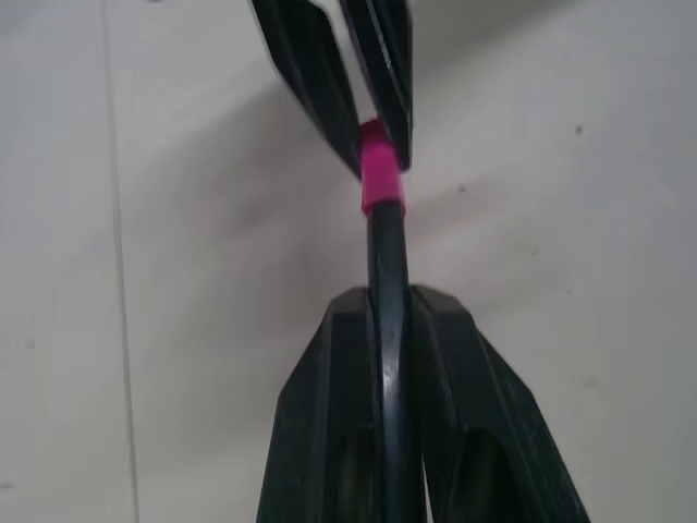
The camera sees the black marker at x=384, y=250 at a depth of 96 millimetres.
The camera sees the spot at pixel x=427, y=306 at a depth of 79 millimetres.
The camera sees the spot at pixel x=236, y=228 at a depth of 236 millimetres.
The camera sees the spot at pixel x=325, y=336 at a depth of 75 millimetres.
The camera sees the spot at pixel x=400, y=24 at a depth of 111 millimetres.
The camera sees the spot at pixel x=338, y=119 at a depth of 116 millimetres.
